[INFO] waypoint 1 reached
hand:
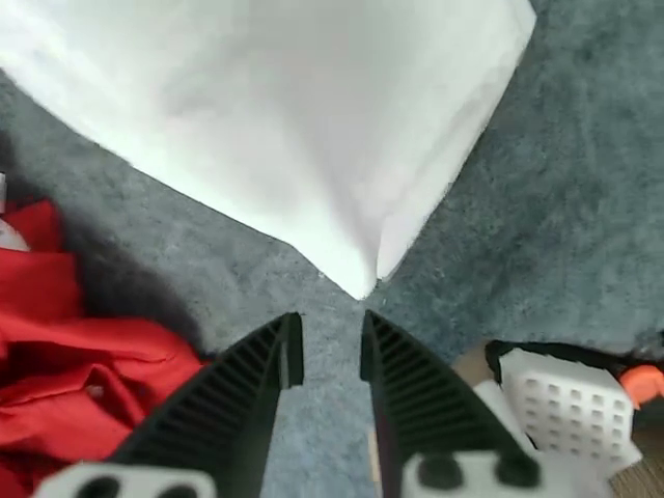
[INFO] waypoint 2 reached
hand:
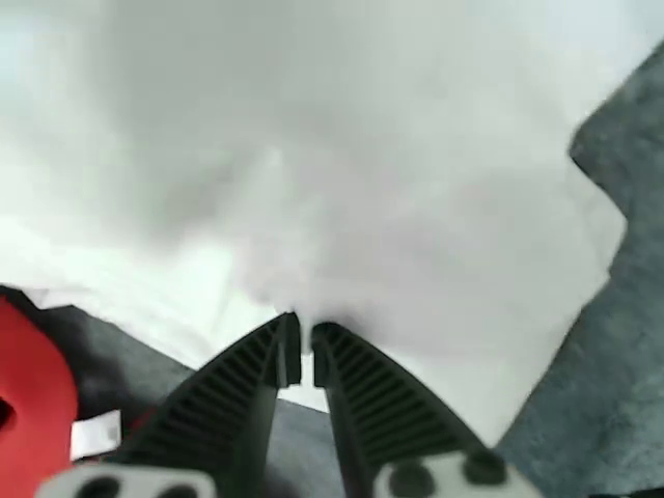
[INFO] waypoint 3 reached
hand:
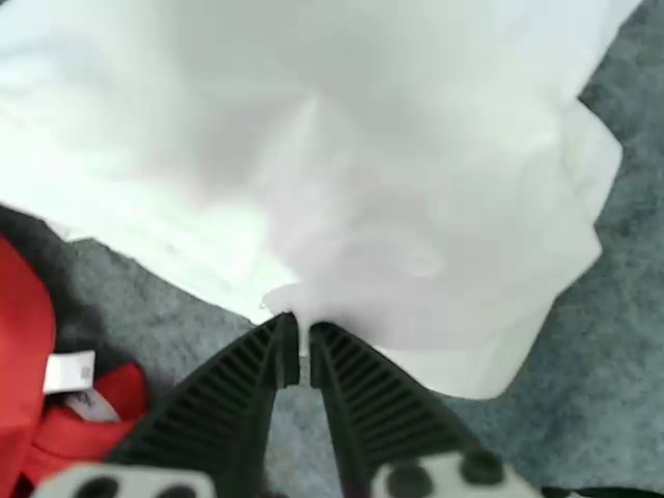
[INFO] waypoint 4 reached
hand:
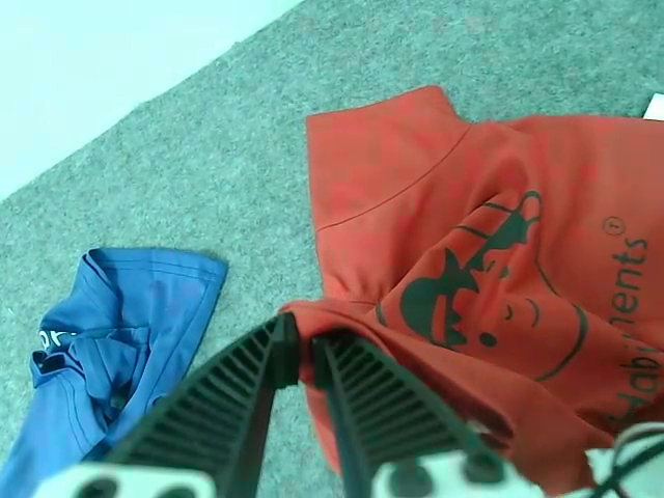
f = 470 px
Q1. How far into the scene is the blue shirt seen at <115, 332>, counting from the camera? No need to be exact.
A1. 14 inches

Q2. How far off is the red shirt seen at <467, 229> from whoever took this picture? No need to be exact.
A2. 11 inches

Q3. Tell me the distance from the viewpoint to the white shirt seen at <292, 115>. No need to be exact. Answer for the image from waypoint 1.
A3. 6 inches

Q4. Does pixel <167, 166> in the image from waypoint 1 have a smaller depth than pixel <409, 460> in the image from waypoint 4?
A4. no

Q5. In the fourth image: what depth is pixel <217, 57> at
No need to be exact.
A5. 17 inches

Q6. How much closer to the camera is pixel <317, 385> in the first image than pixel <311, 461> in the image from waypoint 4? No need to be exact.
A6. 4 inches

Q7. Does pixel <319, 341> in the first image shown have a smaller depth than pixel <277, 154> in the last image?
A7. yes

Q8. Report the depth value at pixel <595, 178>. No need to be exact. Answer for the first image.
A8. 7 inches

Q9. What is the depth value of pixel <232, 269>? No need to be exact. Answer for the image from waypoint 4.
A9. 14 inches

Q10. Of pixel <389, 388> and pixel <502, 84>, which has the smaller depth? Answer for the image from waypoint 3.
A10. pixel <389, 388>

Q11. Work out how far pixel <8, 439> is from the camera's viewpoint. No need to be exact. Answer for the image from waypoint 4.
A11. 15 inches

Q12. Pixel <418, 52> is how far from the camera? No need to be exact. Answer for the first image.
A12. 6 inches

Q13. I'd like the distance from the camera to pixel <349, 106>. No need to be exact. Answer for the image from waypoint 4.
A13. 14 inches

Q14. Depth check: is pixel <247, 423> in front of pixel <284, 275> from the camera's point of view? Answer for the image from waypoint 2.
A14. yes

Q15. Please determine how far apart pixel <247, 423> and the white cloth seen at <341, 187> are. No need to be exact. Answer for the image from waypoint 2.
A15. 3 inches

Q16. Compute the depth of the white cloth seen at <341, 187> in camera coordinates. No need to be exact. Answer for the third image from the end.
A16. 6 inches

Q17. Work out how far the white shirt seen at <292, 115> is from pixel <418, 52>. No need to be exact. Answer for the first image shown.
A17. 2 inches

